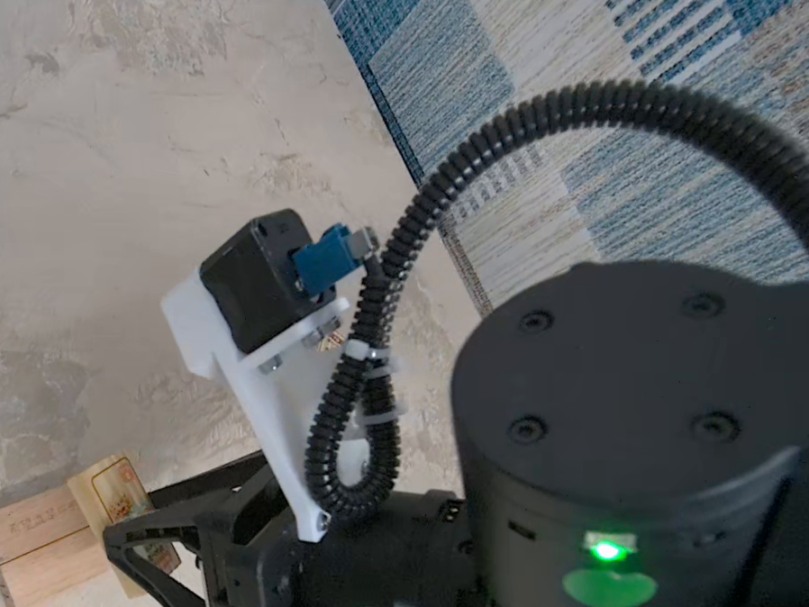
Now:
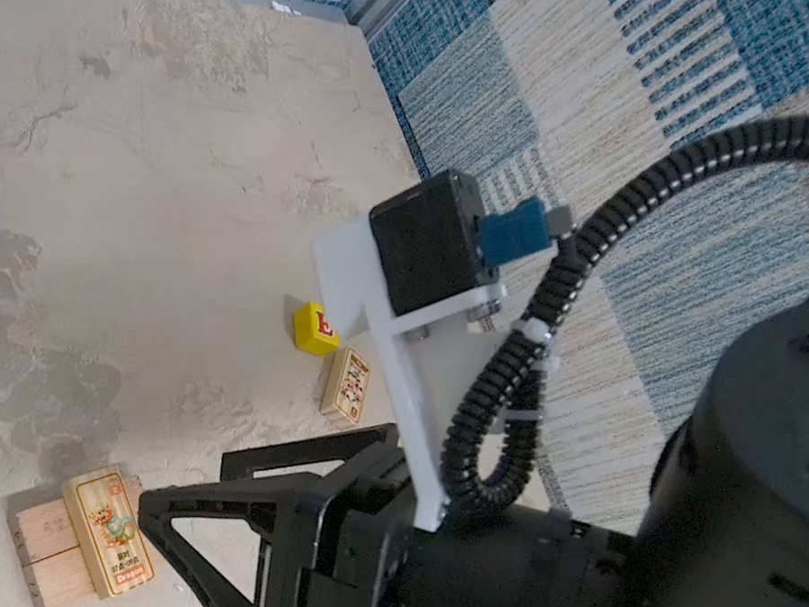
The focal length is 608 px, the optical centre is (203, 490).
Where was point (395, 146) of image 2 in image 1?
[366, 115]
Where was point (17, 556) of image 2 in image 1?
out of view
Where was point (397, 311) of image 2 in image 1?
moved
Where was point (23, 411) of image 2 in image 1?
out of view
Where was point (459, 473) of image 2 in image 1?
moved
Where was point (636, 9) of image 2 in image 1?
out of view
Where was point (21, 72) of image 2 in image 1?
out of view
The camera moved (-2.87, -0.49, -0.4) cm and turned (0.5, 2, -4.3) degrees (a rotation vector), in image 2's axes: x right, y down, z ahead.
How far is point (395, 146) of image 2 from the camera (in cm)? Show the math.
In image 1: (366, 115)
Lens distortion: small, but non-square pixels can throw off triangulation
Depth ≈ 62.8 cm
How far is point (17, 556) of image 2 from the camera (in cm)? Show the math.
In image 1: out of view, so can't triangulate
Depth ≈ 31.1 cm
